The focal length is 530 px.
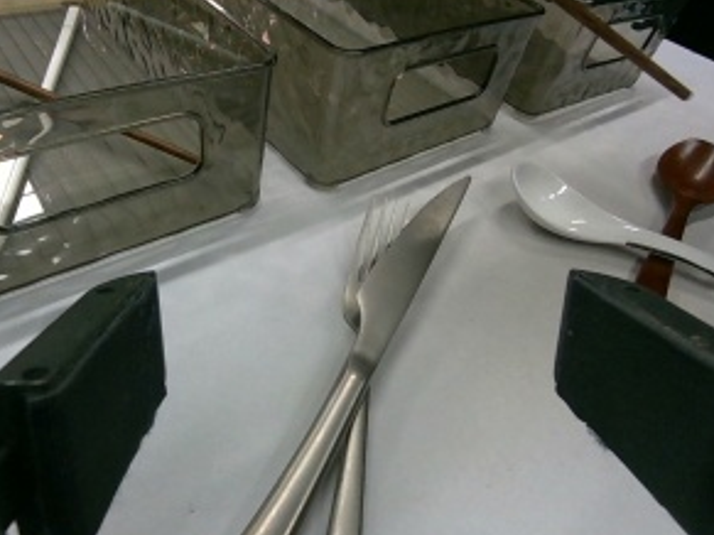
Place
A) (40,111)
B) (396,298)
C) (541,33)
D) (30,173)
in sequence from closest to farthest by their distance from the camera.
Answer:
(40,111), (396,298), (30,173), (541,33)

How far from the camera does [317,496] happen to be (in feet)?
0.561

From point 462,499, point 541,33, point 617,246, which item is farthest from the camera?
point 541,33

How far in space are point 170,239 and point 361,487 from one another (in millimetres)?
135

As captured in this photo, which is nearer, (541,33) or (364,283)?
(364,283)

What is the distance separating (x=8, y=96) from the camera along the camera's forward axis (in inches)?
11.07

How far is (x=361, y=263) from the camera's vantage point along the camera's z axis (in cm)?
24.4

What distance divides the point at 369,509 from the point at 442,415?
0.152 feet

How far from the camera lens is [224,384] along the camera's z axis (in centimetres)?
19.2

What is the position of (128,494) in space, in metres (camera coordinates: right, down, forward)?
(-0.071, 0.070, 0.160)

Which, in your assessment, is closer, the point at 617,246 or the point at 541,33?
the point at 617,246

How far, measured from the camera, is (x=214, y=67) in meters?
0.248

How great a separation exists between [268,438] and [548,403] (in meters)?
0.111

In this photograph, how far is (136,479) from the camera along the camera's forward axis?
0.163 m

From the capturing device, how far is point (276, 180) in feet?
0.917

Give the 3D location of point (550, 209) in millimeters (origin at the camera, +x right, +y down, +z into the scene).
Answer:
(100, -30, 284)

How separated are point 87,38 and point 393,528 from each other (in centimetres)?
34.8

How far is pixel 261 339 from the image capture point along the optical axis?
0.686 feet

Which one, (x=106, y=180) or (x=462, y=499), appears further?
(x=106, y=180)

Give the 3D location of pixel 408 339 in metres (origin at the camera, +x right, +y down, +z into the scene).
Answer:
(0.021, 0.030, 0.224)

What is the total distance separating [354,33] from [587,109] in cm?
18.7

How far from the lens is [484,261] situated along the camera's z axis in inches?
10.51

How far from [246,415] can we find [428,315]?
0.091m
